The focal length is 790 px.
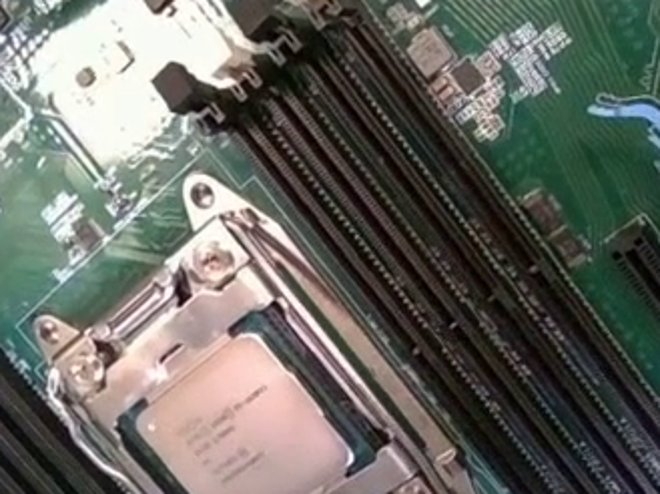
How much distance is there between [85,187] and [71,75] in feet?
0.080

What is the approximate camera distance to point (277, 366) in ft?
0.575

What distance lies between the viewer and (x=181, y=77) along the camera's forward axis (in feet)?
0.502

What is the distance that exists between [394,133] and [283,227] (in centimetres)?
3.3

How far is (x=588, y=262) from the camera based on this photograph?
0.155 meters

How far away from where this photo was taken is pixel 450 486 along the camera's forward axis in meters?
0.175

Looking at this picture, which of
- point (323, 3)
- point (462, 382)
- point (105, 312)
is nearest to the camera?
point (323, 3)

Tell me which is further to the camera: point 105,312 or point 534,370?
point 105,312

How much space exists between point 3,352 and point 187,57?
9.3 centimetres

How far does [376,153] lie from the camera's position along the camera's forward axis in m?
0.158

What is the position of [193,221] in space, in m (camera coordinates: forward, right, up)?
(0.181, -0.029, 0.005)

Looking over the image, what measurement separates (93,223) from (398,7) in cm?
8.6

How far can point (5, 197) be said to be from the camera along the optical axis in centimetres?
19.7

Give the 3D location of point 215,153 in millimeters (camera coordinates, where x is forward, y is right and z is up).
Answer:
(176, -24, 20)

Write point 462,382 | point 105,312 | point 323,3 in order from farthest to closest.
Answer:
1. point 105,312
2. point 462,382
3. point 323,3

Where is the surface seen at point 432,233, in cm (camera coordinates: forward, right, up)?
(15.9, 2.1, 0.3)

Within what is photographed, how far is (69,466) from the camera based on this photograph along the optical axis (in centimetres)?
20.8

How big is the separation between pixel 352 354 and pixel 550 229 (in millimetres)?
51

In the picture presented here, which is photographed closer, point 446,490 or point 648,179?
point 648,179

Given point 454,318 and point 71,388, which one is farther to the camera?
point 71,388

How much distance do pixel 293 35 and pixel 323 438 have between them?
0.281ft

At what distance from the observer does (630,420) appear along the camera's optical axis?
155 mm

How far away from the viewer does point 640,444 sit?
158 millimetres
